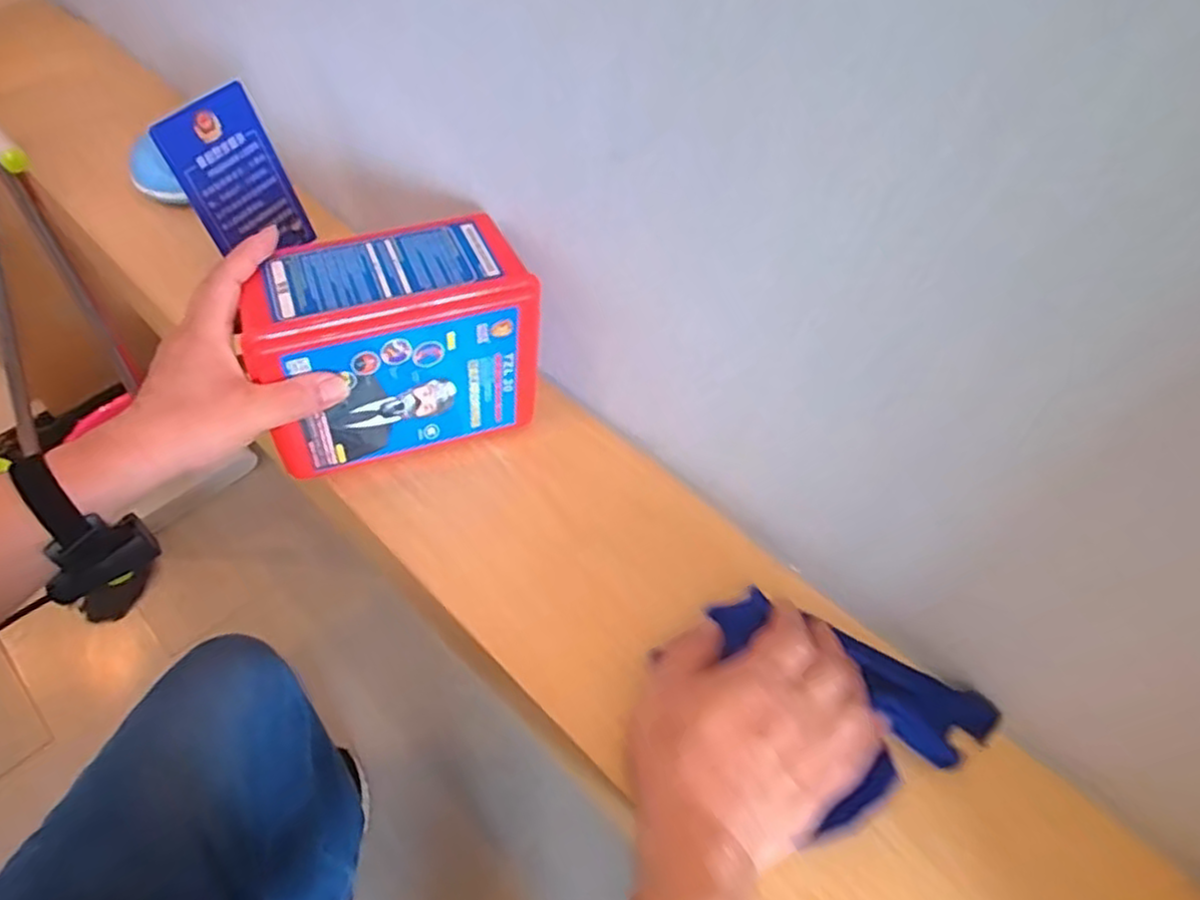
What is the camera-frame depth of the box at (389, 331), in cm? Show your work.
Edge pixels: (245, 369), (541, 297)
Physical span across the line of sight ≈ 22.4 cm
Apparent span = √((541 − 245)² + (369 − 297)²) = 305 px
Focal length ≈ 720 px
Depth = focal length × physical span / apparent span = 720 × 22.4 / 305 = 52.9 cm
